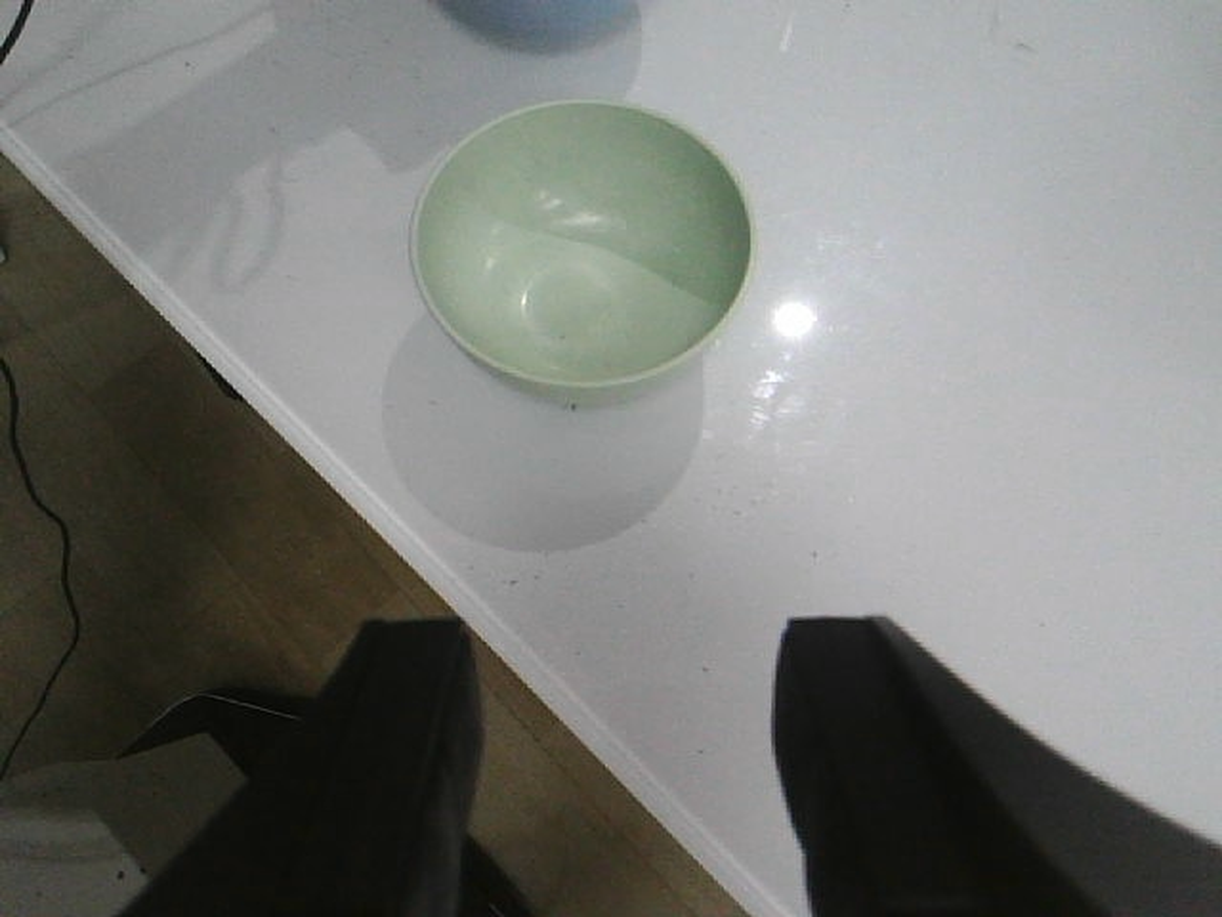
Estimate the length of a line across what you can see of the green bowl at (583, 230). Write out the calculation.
Real span ≈ 12.8 cm
Edges: (455, 149), (707, 339)
Apparent span = sqrt((707 - 455)^2 + (339 - 149)^2) = 316 px
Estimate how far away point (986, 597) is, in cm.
37.4
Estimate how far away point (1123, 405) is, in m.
0.41
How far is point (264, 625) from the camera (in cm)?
108.8
